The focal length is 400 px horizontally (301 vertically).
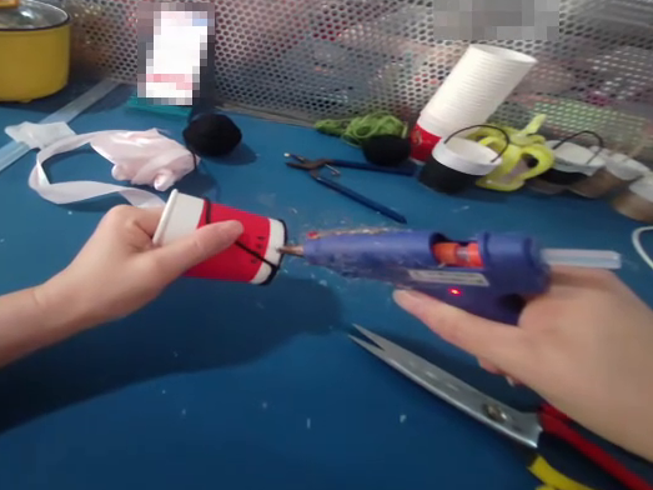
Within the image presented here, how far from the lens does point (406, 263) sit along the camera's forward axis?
0.190 meters

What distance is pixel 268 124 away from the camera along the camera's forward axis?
538 millimetres

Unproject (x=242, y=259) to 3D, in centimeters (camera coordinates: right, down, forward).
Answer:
(-5.0, 1.2, 24.0)

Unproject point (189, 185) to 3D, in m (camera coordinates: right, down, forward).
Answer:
(-0.142, -0.078, 0.395)

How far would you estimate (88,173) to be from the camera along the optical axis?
35.1 centimetres

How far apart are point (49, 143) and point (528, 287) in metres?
0.424

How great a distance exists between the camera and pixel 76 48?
1.493 feet

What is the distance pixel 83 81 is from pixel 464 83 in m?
0.522

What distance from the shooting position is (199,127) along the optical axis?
0.401m

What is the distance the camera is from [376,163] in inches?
21.01

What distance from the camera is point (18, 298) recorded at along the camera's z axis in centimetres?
18.9

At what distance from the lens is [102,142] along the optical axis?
0.313m

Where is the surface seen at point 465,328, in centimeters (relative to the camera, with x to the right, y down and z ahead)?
(5.3, 4.2, 20.1)

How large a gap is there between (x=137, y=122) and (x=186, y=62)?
12.4 cm

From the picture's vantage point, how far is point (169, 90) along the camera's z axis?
17.57 inches

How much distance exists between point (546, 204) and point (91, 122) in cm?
60.8
